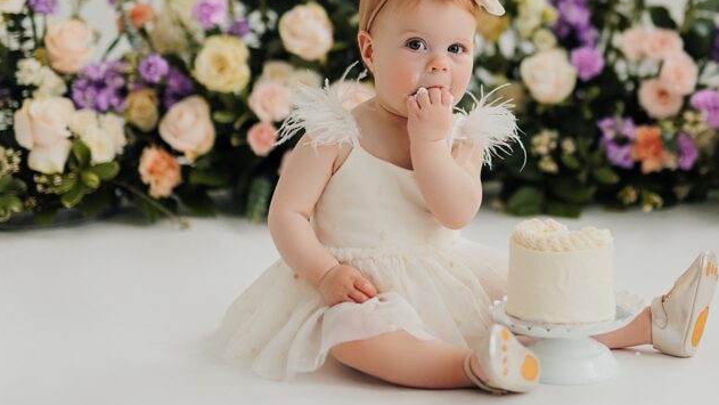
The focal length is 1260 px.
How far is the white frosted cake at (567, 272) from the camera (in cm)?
199.2
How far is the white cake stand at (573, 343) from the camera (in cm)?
205.9
